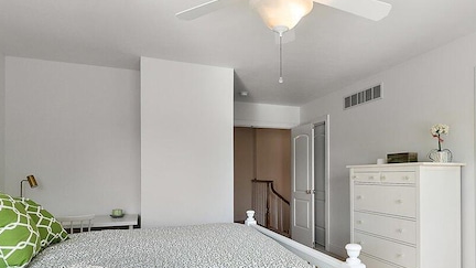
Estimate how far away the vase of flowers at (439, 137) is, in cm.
311.3
